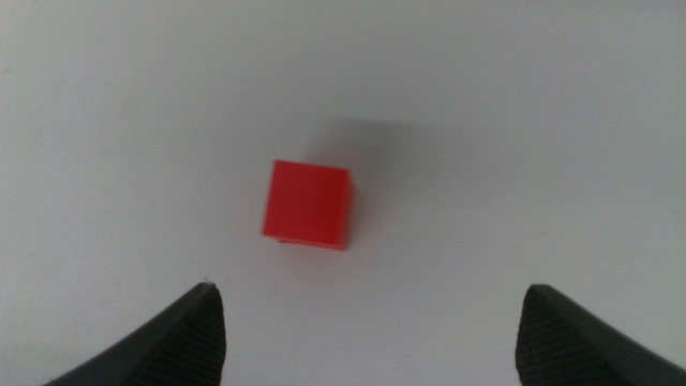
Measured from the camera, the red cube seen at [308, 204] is 28.4 centimetres away.
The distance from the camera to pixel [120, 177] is 36.7 centimetres.
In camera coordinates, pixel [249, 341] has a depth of 34.1 centimetres.
